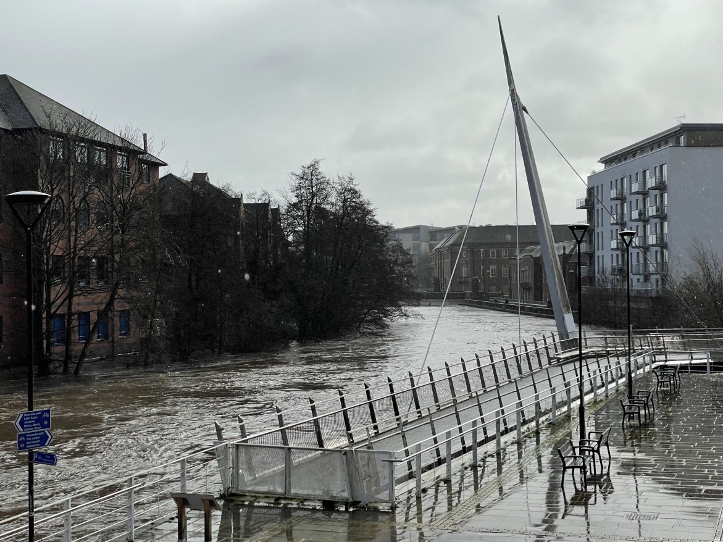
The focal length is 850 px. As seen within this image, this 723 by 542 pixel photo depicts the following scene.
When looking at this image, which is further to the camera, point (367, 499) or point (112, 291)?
point (112, 291)

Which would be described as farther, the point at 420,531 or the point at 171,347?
the point at 171,347

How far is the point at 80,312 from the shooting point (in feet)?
139

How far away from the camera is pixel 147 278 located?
42364 millimetres

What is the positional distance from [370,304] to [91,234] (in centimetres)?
2712

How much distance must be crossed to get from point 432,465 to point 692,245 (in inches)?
2294

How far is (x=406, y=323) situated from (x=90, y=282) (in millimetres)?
39670

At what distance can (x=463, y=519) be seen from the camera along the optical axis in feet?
34.2

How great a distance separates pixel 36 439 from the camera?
30.6ft

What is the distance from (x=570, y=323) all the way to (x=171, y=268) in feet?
72.4

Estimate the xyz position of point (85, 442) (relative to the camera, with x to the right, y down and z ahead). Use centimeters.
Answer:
(-747, 464, 2305)

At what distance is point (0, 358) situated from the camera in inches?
1591

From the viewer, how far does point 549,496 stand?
11573mm

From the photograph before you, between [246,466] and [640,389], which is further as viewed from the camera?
[640,389]

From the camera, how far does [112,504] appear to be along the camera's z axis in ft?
50.0

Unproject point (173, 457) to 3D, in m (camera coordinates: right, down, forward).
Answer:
(-4.45, 4.41, 20.19)

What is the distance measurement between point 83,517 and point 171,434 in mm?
9105

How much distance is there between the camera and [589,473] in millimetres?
12920

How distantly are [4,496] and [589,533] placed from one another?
1219 cm

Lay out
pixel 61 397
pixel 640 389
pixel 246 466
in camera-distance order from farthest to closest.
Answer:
1. pixel 61 397
2. pixel 640 389
3. pixel 246 466

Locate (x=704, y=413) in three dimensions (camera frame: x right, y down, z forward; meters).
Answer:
(7.73, 3.20, 19.22)

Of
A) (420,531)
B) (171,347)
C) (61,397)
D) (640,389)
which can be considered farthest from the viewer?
(171,347)

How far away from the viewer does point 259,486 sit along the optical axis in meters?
12.0
